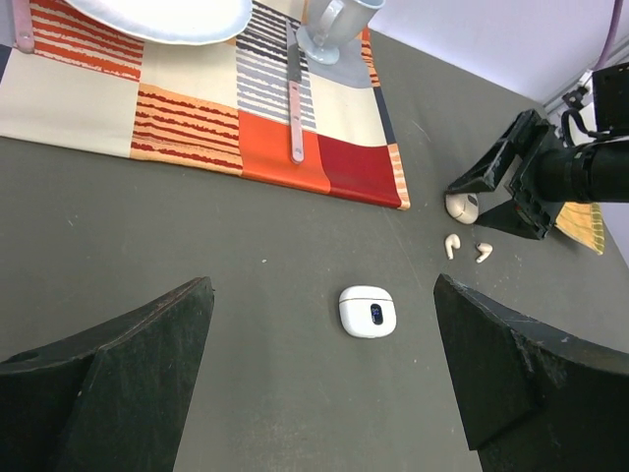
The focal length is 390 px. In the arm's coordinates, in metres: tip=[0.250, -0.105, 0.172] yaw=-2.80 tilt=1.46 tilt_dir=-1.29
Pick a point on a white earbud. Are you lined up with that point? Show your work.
White earbud: at (453, 243)
Spot straight below the gripper: (214, 372)
Offset right in the image: about 0.254 m
Offset up in the image: about 0.175 m
Image right, in the arm's axes = (cos(yaw), sin(yaw)) = (cos(-2.80), sin(-2.80)) = (-0.942, -0.335)
Image up, in the arm's axes = (-sin(yaw), cos(yaw)) = (0.335, -0.942)
Move = offset right * image right + offset up * image up = 0.254 * (-0.942, -0.335) + 0.175 * (0.335, -0.942) = (-0.181, -0.250) m
Target = tip + move = (0.250, -0.105) + (-0.181, -0.250) = (0.069, -0.355) m
Length of the move = sqrt((-0.181)^2 + (-0.250)^2) = 0.309 m
Lined up (within 0.02 m)? 0.309 >= 0.02, so no
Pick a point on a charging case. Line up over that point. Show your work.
Charging case: at (366, 307)
Spot straight below the gripper: (214, 372)
Offset right in the image: about 0.116 m
Offset up in the image: about 0.063 m
Image right, in the arm's axes = (cos(yaw), sin(yaw)) = (cos(-2.80), sin(-2.80)) = (-0.942, -0.335)
Image up, in the arm's axes = (-sin(yaw), cos(yaw)) = (0.335, -0.942)
Move = offset right * image right + offset up * image up = 0.116 * (-0.942, -0.335) + 0.063 * (0.335, -0.942) = (-0.088, -0.098) m
Target = tip + move = (0.250, -0.105) + (-0.088, -0.098) = (0.162, -0.203) m
Length of the move = sqrt((-0.088)^2 + (-0.098)^2) = 0.132 m
Lined up before moving (within 0.02 m)? 0.132 >= 0.02, so no
